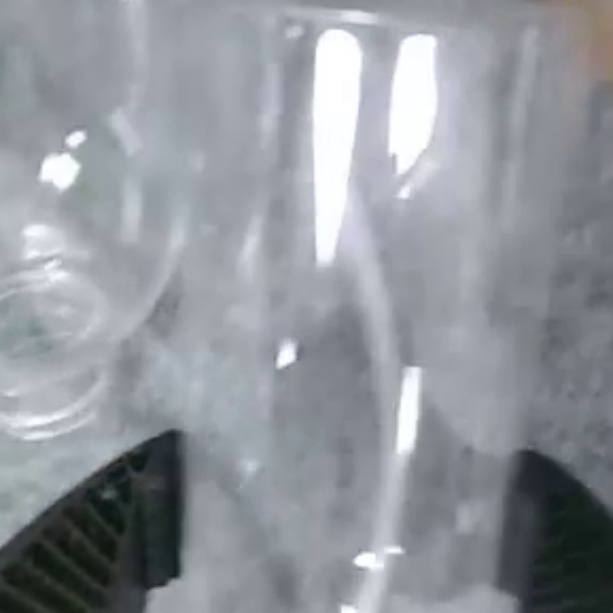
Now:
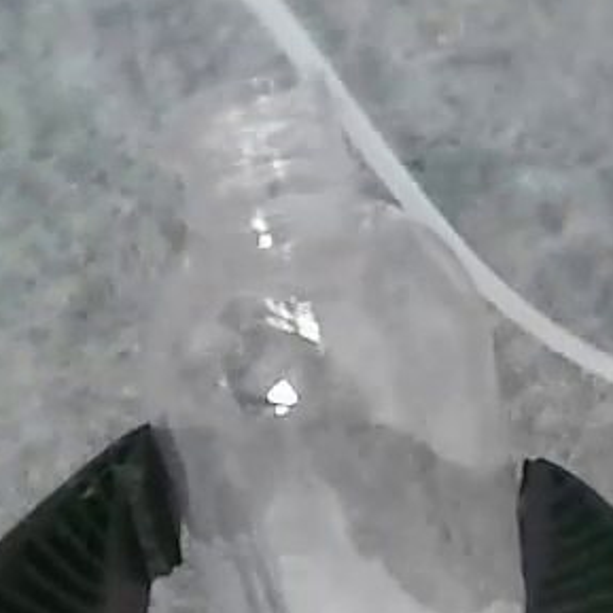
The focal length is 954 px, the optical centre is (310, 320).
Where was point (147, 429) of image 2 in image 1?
moved
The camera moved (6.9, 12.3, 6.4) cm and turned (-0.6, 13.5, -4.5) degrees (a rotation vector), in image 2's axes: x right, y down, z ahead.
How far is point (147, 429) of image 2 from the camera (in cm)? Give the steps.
Same point in image 1: it moved, so can't triangulate
Depth by eye ≈ 12.7 cm
